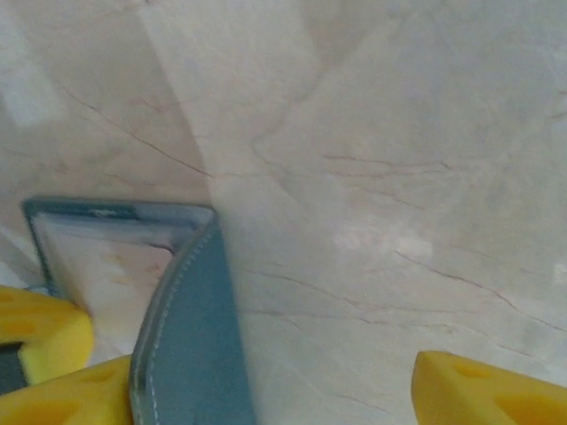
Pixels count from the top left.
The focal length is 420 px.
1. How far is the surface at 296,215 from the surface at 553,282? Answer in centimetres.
7 cm.
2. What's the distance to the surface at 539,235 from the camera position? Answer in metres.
0.10 m.
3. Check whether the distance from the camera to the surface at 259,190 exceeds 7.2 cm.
Yep.
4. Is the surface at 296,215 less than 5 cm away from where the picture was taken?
Nope.
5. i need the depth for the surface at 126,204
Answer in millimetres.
144 mm.
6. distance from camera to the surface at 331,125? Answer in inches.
4 in.
